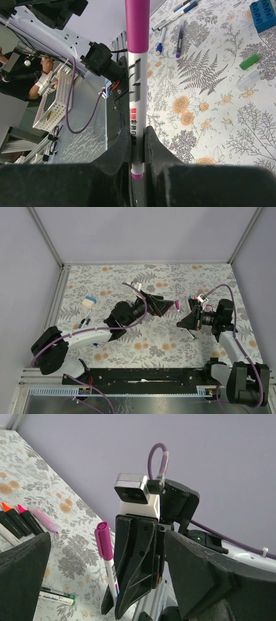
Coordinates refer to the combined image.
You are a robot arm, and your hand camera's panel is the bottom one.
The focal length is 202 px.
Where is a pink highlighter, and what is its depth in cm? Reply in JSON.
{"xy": [44, 520], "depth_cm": 52.3}
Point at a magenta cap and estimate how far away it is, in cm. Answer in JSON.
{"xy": [102, 538], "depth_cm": 19.2}
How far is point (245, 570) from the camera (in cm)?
7.4
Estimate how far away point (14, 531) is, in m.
0.441
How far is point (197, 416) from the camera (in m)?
0.556
